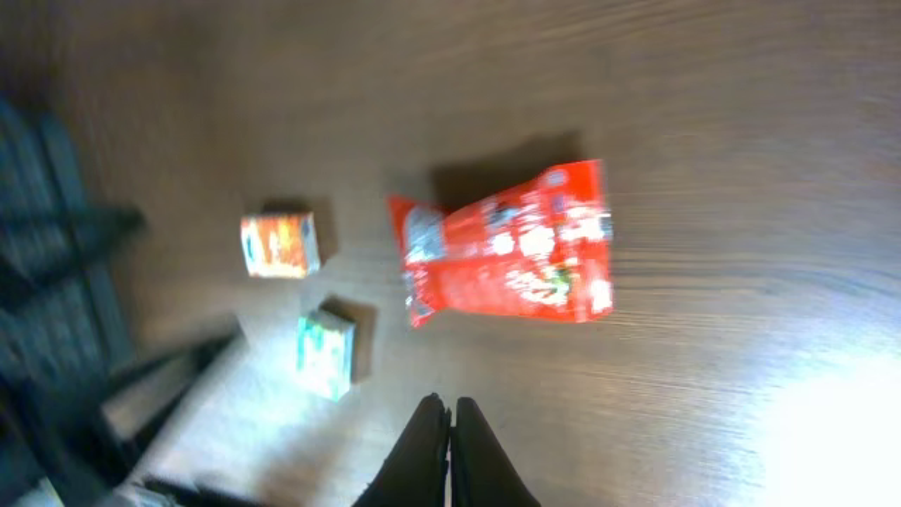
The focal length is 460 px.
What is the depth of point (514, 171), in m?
0.340
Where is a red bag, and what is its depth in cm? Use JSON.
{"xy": [508, 258], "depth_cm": 30.7}
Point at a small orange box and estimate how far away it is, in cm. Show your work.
Pixel: (279, 245)
Edge pixels: (279, 214), (282, 276)
Size in pixels = √((282 - 279)² + (276 - 214)²) = 62 px
Real size ≈ 5.9 cm
Distance = focal length × real size / size in pixels = 460 × 5.9 / 62 = 43.8 cm
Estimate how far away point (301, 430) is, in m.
0.515
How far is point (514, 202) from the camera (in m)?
0.299
